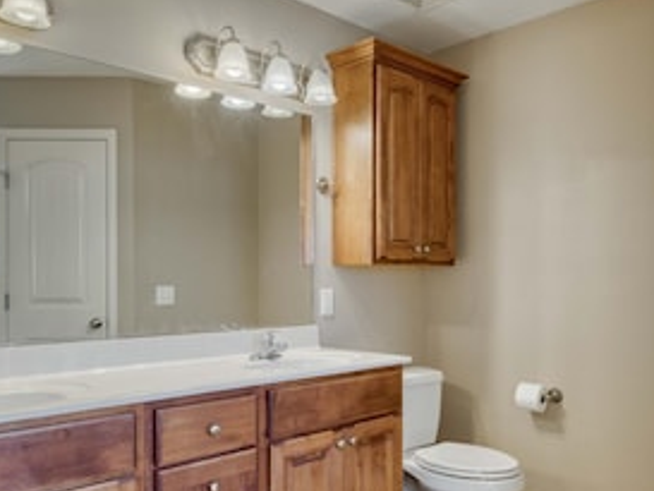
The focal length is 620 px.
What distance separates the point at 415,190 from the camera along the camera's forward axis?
9.62 ft

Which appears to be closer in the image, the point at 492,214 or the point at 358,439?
the point at 358,439

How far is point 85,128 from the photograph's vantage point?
2201 mm

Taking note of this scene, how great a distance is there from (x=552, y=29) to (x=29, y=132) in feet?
7.38

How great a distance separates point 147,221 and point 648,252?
2011 mm

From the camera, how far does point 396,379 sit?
2337 mm

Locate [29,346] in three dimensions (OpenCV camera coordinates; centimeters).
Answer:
(-94, 33, 200)

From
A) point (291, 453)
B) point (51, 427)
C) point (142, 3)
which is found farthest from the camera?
point (142, 3)

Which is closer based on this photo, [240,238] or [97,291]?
[97,291]

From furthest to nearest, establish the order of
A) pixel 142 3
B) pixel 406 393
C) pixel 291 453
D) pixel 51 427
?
1. pixel 406 393
2. pixel 142 3
3. pixel 291 453
4. pixel 51 427

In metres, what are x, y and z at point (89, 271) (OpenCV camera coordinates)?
(-0.81, 0.10, 2.17)

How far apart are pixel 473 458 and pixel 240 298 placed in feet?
3.92

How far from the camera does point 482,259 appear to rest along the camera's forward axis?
3108mm

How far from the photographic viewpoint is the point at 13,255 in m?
2.03

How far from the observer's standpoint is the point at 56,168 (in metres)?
2.15

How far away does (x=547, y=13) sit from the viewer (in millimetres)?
2879

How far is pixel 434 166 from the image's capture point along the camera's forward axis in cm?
305

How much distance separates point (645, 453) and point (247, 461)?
1.71 m

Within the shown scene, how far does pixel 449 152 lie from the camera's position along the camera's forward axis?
3.15 meters

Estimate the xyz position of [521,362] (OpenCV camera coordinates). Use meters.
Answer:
(0.95, 0.58, 2.92)

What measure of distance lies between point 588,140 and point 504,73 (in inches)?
23.1

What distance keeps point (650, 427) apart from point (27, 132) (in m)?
2.61
